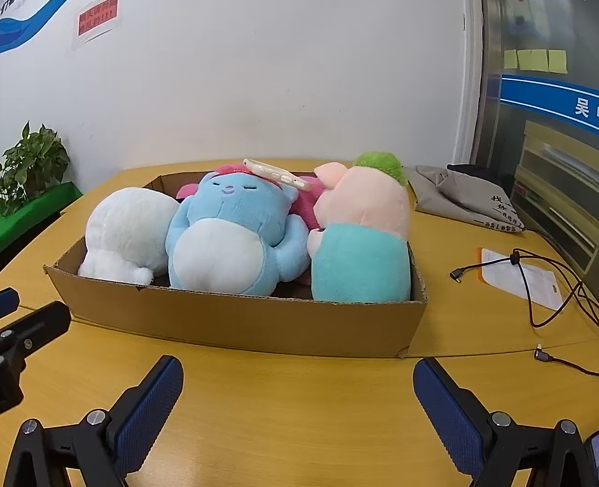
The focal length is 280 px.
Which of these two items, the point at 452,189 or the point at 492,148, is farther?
the point at 492,148

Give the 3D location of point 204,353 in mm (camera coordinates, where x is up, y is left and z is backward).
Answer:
(-115, 102, -267)

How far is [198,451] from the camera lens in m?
0.175

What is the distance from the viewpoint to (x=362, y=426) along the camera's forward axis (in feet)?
0.660

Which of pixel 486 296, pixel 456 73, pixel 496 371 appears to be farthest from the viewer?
pixel 456 73

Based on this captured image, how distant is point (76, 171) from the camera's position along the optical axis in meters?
0.968

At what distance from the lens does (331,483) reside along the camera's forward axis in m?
0.157

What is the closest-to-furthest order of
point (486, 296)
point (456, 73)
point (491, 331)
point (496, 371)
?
point (496, 371) < point (491, 331) < point (486, 296) < point (456, 73)

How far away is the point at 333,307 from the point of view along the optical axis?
227 mm

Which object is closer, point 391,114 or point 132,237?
point 132,237

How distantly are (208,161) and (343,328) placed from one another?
2.852 feet

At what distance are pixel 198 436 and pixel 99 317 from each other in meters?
0.201

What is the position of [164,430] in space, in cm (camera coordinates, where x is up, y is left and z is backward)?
(-16.4, 12.3, -18.7)

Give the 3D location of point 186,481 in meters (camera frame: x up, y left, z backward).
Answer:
(-0.189, 0.093, -0.148)

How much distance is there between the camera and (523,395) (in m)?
0.201

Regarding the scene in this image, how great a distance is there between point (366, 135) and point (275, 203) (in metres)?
0.712

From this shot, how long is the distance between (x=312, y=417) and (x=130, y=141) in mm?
1139

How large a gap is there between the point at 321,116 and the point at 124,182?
2.310ft

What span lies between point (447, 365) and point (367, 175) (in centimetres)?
21.9

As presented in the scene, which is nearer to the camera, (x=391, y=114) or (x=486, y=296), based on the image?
(x=486, y=296)

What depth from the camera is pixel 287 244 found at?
0.313 m

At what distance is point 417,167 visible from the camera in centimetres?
82.4

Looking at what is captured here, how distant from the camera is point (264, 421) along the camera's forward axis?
20.6 centimetres
